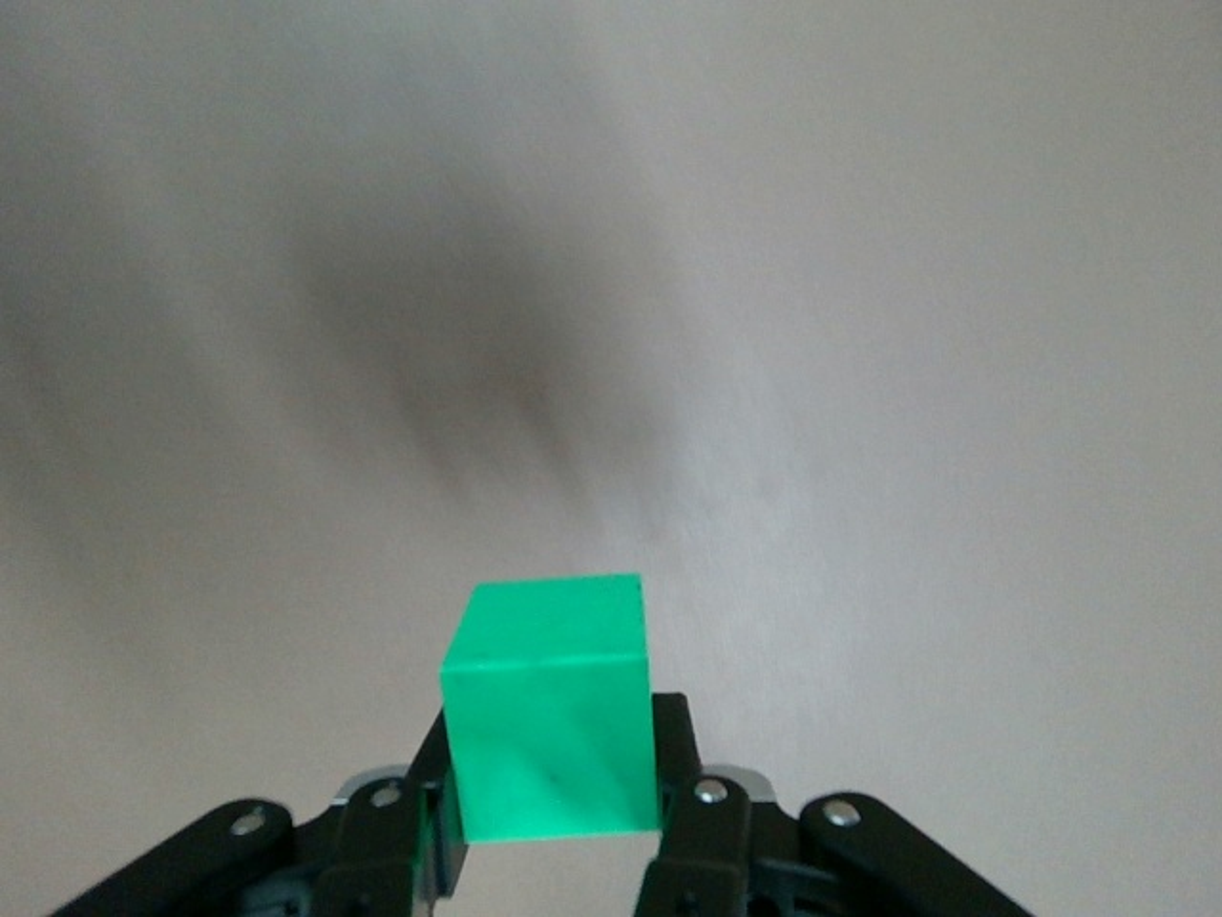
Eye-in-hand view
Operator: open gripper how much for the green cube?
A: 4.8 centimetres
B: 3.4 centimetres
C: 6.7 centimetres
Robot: B
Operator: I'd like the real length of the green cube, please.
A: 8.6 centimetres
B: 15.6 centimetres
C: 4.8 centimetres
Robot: C
